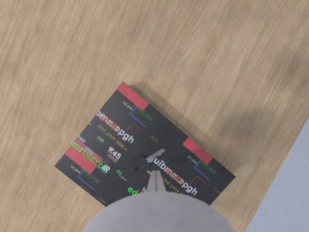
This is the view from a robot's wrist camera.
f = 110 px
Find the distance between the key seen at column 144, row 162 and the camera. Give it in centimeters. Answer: The estimated depth of the key seen at column 144, row 162 from the camera is 15.3 cm.
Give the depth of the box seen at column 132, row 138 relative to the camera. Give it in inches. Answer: The z-distance from the camera to the box seen at column 132, row 138 is 6.1 in.
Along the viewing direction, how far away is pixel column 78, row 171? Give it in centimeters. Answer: In this image, the depth of pixel column 78, row 171 is roughly 15.8 cm.
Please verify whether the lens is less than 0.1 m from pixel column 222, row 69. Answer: No
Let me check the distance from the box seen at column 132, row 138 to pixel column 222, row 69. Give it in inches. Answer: The box seen at column 132, row 138 and pixel column 222, row 69 are 6.9 in apart.
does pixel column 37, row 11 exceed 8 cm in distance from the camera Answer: Yes
